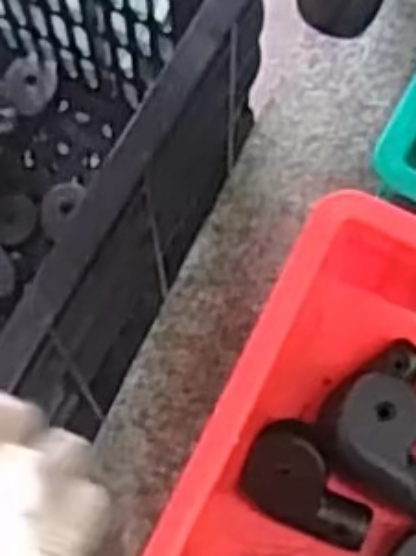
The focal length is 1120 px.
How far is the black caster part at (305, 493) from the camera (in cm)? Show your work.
Edges: (262, 429), (356, 551)
True size ≈ 7.6 cm
Size in the image = √((356 - 262)² + (551 - 429)²) = 154 px
Distance from the camera = focal length · true size / size in the image = 1120 · 7.6 / 154 = 55.3 cm
